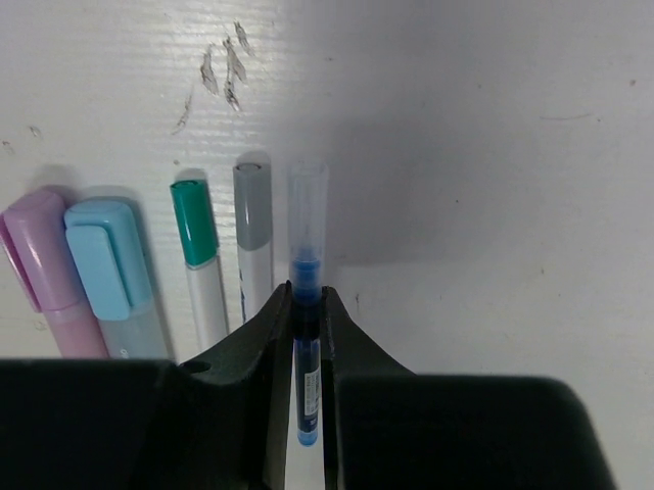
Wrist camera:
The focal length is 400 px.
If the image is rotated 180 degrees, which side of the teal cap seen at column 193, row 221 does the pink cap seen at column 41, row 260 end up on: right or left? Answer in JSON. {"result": "right"}
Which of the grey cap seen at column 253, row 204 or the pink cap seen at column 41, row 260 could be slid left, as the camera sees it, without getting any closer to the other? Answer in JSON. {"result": "the pink cap"}
